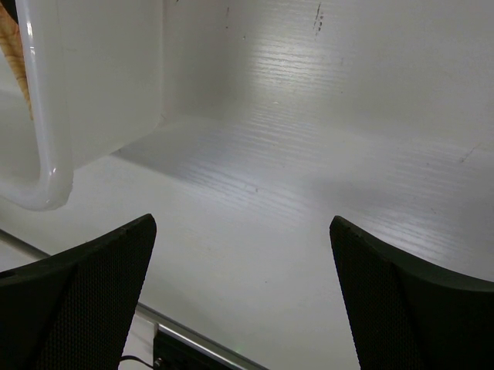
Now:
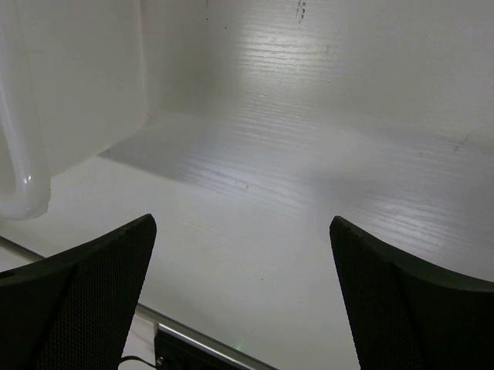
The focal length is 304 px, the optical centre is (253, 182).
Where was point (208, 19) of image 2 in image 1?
[227, 27]
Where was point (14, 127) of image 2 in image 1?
[43, 120]
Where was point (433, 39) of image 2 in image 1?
[443, 56]
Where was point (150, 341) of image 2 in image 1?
[149, 342]
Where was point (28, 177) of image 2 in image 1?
[53, 169]
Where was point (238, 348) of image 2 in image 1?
[237, 350]
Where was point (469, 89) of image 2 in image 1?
[476, 104]
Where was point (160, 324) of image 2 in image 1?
[160, 325]
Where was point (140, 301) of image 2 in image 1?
[140, 301]
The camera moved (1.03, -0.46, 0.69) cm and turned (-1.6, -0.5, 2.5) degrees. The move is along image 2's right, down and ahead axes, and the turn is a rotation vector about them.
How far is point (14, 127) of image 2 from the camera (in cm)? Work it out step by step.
In image 1: (43, 120)
Lens distortion: small
With the camera's turn undone = (43, 120) rotated by (1.6, 0.5, -2.5) degrees = (43, 121)
Disparity in x = 43 - 14 = 29 px
Pixels from centre = 43 - 253 = -210 px
Depth = (focal length × move right - pixels from centre × move ahead) / disparity = (304 × 1.03 - (-210) × 0.69) / 29 = (313.12 - (-144.9)) / 29 = 458.02 / 29 = 15.8 cm
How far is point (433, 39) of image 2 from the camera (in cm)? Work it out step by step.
In image 1: (443, 56)
Lens distortion: small
With the camera's turn undone = (443, 56) rotated by (1.6, 0.5, -2.5) degrees = (443, 37)
Disparity in x = 443 - 433 = 10 px
Pixels from centre = 443 - 253 = 190 px
Depth = (focal length × move right - pixels from centre × move ahead) / disparity = (304 × 1.03 - 190 × 0.69) / 10 = (313.12 - 131.1) / 10 = 182.02 / 10 = 18.2 cm
